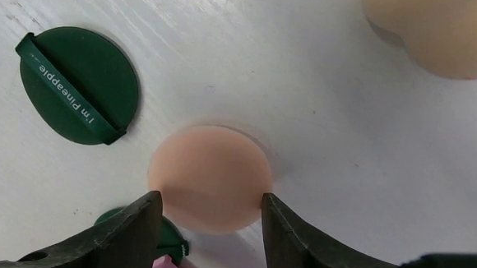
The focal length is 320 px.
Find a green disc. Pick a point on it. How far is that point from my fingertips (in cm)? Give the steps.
Where the fingertips would meet: at (209, 199), depth ≈ 14.9 cm
Green disc: at (81, 82), depth ≈ 13.5 cm
Forward = object depth - fingertip depth = 13.5 - 14.9 = -1.4 cm
Right of the fingertips ≈ -5.4 cm
Down from the fingertips ≈ -5.1 cm
Distance = sqrt(forward^2 + right^2 + down^2) = sqrt((-1.4)^2 + (-5.4)^2 + (-5.1)^2) = 7.6 cm
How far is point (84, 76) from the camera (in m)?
0.14
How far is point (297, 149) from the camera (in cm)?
14.7
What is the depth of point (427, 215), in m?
0.15
